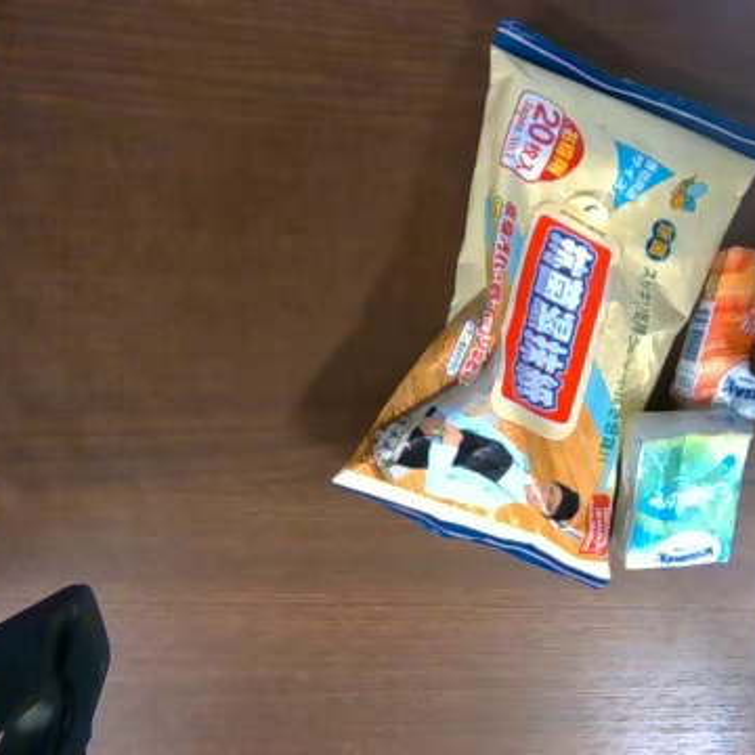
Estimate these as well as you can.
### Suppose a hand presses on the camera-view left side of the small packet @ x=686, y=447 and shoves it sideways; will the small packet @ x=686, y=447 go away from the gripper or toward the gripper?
away from the gripper

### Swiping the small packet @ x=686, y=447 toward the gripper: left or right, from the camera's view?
left

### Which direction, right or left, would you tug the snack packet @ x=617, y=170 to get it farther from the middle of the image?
right

